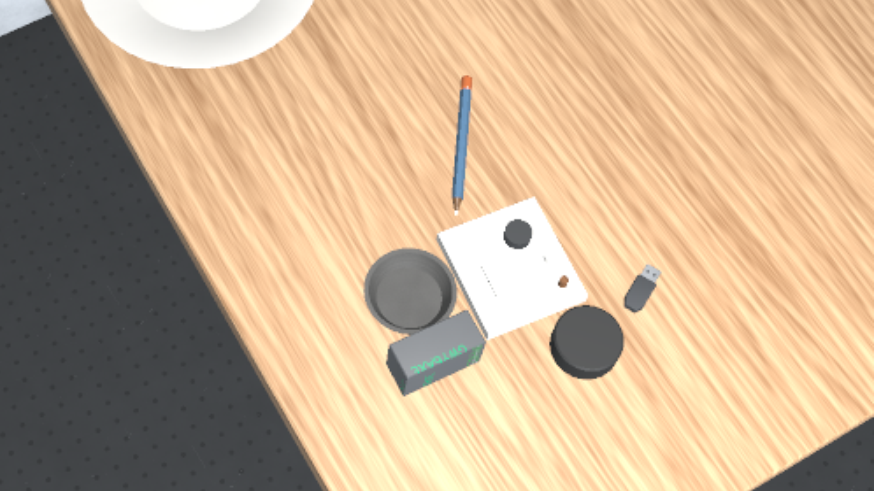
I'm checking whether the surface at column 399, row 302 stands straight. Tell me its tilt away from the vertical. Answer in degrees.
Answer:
90
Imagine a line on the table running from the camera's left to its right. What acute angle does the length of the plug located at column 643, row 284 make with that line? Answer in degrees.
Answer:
59
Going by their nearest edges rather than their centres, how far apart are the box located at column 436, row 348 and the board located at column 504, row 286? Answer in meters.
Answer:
0.013
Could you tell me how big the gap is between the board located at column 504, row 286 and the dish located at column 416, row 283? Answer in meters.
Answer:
0.006
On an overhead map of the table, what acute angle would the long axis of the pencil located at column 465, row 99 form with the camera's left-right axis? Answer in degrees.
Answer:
86
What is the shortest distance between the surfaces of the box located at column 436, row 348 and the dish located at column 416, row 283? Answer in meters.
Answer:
0.004
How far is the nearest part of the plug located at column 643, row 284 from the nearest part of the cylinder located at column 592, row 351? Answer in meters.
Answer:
0.019
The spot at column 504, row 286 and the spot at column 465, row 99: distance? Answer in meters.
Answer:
0.164
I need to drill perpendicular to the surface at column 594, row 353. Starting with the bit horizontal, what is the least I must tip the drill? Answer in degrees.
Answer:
90
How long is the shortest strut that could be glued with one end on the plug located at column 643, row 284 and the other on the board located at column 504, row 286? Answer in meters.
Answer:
0.028
